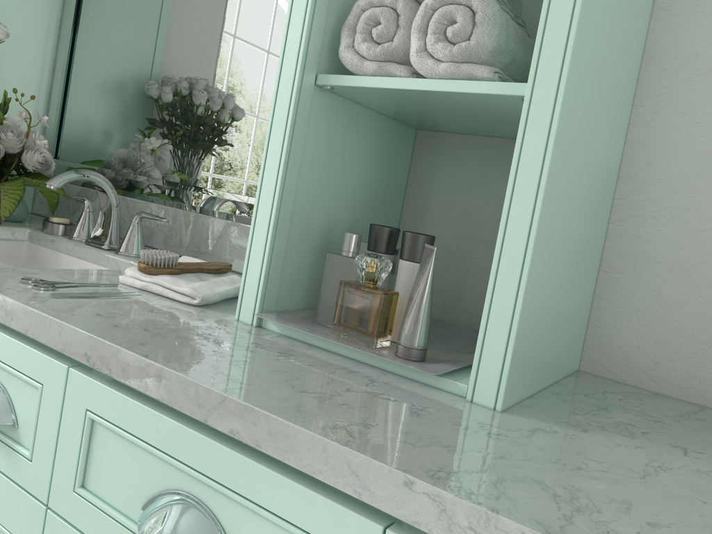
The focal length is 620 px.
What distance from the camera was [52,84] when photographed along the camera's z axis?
219 centimetres

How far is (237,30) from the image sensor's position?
173cm

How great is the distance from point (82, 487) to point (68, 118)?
163cm

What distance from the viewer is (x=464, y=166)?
4.41 feet

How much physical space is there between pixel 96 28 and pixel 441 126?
141 cm

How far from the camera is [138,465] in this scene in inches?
31.6

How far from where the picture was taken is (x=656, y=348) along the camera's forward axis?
3.69 feet

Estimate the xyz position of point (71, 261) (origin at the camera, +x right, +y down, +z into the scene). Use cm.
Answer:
(-79, 6, 171)

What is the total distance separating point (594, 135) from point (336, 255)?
10.9ft

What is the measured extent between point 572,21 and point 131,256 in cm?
124

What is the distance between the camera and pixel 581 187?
965 mm

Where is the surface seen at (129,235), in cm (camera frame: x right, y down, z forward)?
(-60, -2, 163)

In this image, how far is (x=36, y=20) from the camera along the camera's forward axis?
2.12 meters

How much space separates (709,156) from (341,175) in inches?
26.2

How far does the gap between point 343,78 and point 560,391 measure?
63 centimetres

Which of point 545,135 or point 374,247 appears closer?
point 545,135

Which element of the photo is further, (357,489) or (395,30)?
(395,30)

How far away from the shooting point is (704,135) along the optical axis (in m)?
1.10

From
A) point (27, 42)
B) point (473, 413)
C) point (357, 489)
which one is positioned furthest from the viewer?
point (27, 42)

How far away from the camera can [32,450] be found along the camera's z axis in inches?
36.4

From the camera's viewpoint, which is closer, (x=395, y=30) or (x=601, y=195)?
(x=395, y=30)

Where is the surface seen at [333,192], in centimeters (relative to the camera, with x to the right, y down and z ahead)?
(-4, -9, 119)

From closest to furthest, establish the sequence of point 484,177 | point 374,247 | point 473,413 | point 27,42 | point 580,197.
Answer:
point 473,413
point 580,197
point 374,247
point 484,177
point 27,42
